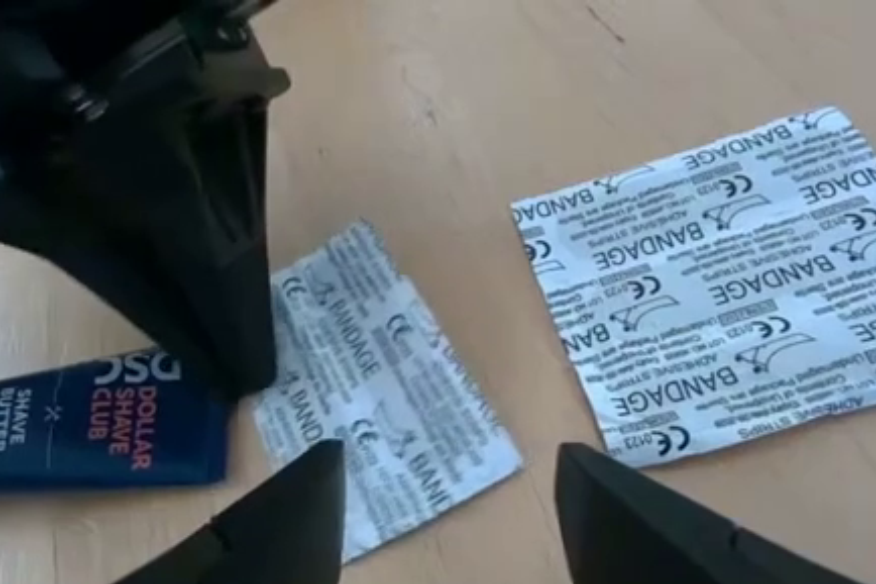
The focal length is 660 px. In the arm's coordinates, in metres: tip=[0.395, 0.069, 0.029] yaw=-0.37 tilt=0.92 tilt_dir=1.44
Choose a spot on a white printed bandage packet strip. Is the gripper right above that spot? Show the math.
White printed bandage packet strip: at (770, 302)
Where the gripper would land: (500, 537)
Offset right in the picture ≈ 0.068 m
Offset up in the picture ≈ 0.050 m
Picture right, in the arm's axes = (cos(yaw), sin(yaw)) = (cos(-0.37), sin(-0.37)) = (0.932, -0.362)
Picture up, in the arm's axes = (-sin(yaw), cos(yaw)) = (0.362, 0.932)
Move = offset right × picture right + offset up × picture up = 0.068 × (0.932, -0.362) + 0.050 × (0.362, 0.932) = (0.081, 0.022) m
New position = tip + move = (0.395, 0.069) + (0.081, 0.022) = (0.476, 0.091) m
Distance to move = √(0.081² + 0.022²) = 0.084 m
Lined up (within 0.02 m)? 0.084 ≥ 0.02, so no
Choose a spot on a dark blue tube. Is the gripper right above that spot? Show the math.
Dark blue tube: at (101, 425)
Where the gripper would land: (500, 537)
Offset right in the picture ≈ -0.099 m
Offset up in the picture ≈ 0.032 m
Picture right, in the arm's axes = (cos(yaw), sin(yaw)) = (cos(-0.37), sin(-0.37)) = (0.932, -0.362)
Picture up, in the arm's axes = (-sin(yaw), cos(yaw)) = (0.362, 0.932)
Move = offset right × picture right + offset up × picture up = -0.099 × (0.932, -0.362) + 0.032 × (0.362, 0.932) = (-0.081, 0.066) m
New position = tip + move = (0.395, 0.069) + (-0.081, 0.066) = (0.314, 0.135) m
Distance to move = √((-0.081)² + 0.066²) = 0.104 m
Lined up (within 0.02 m)? 0.104 ≥ 0.02, so no
